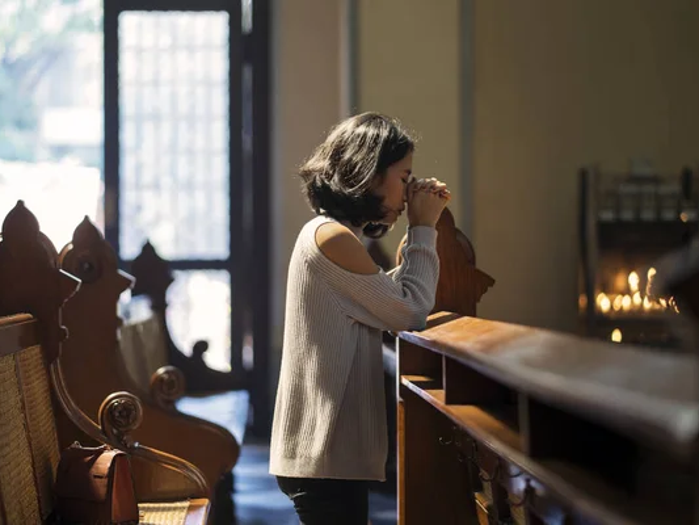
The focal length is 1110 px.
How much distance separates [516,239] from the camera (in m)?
7.89

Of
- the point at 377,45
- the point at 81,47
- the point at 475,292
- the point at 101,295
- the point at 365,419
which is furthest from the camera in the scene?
the point at 81,47

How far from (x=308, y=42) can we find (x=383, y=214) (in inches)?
218

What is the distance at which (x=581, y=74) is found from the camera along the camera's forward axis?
803cm

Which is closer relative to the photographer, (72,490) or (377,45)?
(72,490)

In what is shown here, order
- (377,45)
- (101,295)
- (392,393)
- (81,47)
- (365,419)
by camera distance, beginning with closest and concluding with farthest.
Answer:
(365,419)
(101,295)
(392,393)
(377,45)
(81,47)

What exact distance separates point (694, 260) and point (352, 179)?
1810 millimetres

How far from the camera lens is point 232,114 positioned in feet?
27.3

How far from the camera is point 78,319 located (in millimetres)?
4097

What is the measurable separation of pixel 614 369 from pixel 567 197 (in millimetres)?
7035

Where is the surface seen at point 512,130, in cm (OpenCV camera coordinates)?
(116, -94, 793)

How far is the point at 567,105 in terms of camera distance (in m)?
8.00

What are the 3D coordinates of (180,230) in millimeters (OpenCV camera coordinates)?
(-1285, -244, 8383)

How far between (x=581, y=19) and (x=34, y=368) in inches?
238

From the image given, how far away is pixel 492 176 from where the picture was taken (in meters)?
7.85

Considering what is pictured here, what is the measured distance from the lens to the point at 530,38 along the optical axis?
314 inches

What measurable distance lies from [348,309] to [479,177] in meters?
5.47

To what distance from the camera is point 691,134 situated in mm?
8071

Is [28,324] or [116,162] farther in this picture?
[116,162]

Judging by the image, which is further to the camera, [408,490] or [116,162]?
[116,162]

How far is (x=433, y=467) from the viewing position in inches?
111

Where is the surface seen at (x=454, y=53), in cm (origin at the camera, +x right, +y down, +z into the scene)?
(70, -139, 736)

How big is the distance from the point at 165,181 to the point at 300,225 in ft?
3.90
